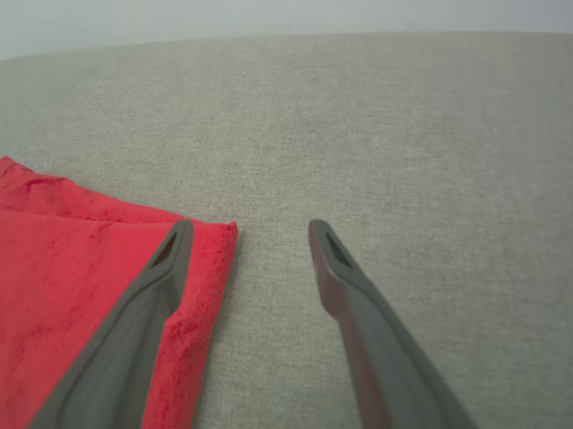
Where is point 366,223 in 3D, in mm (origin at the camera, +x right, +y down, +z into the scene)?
(52, 5, 201)

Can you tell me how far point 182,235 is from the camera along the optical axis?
3.64 inches

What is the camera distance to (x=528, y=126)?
0.249 meters

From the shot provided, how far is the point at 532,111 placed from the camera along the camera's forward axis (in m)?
0.259

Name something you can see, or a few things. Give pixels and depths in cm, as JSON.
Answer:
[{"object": "garment", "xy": [46, 280], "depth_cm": 16.6}]

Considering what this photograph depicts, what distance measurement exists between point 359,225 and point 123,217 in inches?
6.51

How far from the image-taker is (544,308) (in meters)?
0.173

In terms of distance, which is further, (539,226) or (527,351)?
(539,226)

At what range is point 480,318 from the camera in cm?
17.1

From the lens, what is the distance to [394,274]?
0.183m

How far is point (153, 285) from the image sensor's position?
7.5 cm

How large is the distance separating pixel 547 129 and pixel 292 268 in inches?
9.08

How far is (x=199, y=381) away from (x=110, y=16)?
2.239 ft

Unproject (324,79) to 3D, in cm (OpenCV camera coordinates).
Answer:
(3.7, -13.5, 29.7)

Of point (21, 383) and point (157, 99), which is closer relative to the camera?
point (21, 383)

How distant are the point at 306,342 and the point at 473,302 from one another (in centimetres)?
9.5

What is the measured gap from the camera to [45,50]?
60.1 centimetres

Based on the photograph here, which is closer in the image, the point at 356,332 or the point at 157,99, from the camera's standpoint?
the point at 356,332
